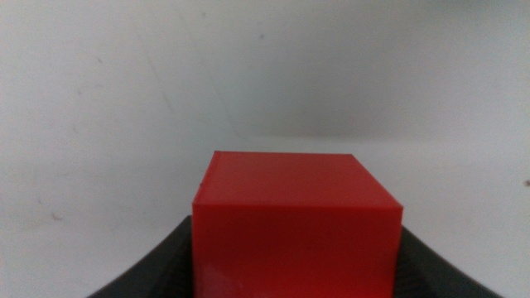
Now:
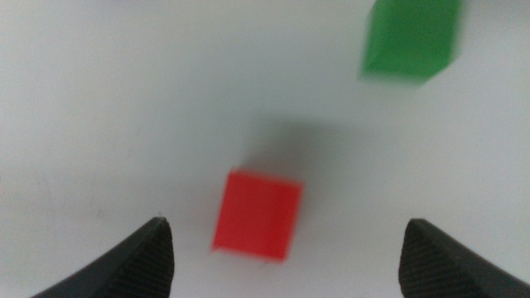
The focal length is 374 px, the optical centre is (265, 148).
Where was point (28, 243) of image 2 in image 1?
out of view
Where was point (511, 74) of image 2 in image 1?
out of view
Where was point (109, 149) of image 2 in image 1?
[55, 130]
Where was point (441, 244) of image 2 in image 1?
on the gripper
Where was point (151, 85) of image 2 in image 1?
[96, 22]
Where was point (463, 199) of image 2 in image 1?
out of view
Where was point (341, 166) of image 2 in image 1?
[409, 115]
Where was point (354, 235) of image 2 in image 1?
[434, 214]
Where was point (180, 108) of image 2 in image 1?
[146, 53]
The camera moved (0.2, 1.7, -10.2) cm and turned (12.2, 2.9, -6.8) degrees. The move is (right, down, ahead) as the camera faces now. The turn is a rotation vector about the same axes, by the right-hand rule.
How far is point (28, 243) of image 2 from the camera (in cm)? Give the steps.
Match in image 1: out of view, so can't triangulate
Depth ≈ 28.4 cm
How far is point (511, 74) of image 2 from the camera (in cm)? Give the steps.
Match in image 1: out of view, so can't triangulate
Depth ≈ 29.4 cm
